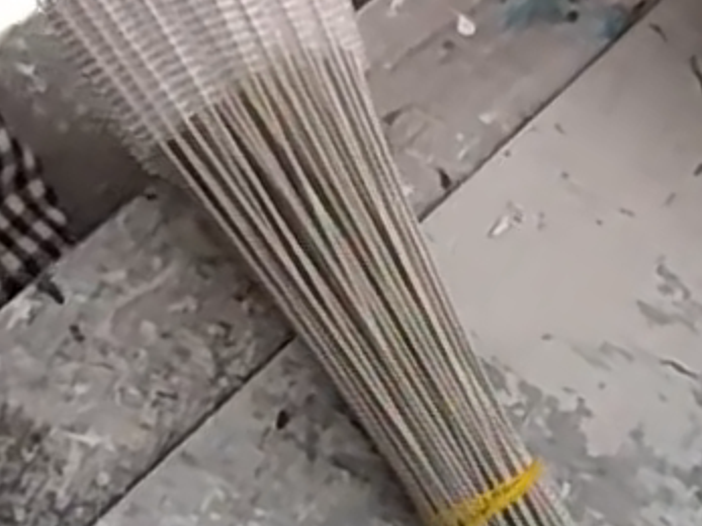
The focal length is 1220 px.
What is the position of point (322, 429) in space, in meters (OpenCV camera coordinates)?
(-0.008, 0.053, 0.396)

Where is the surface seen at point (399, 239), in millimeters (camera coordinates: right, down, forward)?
(15, -7, 360)

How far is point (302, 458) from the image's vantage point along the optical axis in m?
0.394

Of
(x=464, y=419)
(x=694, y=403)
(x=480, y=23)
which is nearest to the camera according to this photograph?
(x=464, y=419)

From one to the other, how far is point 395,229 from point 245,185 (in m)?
0.045

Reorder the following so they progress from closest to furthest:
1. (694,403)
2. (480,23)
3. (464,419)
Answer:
(464,419) < (694,403) < (480,23)

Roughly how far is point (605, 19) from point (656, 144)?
54 millimetres

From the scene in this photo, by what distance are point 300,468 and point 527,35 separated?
0.559 ft

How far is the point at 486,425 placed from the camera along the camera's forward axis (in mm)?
351

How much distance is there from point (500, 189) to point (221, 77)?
105 mm

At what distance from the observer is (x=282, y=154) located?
360 millimetres

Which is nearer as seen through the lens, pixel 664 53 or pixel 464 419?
pixel 464 419

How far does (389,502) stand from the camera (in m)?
0.389

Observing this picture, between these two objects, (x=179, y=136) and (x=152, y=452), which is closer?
(x=179, y=136)

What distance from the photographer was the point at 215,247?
42.1 centimetres

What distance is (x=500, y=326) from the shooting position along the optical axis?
39.8 centimetres

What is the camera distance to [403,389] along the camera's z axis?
0.354 m

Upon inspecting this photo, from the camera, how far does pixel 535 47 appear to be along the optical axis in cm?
43.1

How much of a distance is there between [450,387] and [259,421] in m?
0.073

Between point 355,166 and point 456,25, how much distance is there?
0.326 feet

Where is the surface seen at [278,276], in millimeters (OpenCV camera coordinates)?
(-21, 4, 366)

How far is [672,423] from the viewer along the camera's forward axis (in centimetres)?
38.9
